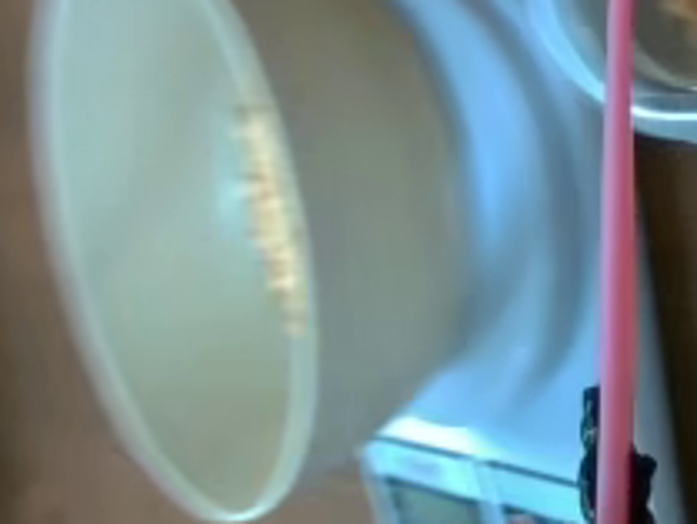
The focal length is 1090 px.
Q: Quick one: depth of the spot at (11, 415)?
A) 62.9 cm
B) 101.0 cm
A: B
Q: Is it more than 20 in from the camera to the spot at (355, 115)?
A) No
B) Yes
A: A
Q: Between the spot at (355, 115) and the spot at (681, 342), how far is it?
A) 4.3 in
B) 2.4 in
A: A
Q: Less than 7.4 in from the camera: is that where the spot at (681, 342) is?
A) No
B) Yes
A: A
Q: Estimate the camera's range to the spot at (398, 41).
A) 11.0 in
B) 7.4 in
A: A
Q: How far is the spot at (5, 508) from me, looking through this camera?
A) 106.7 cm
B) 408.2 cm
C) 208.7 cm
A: A
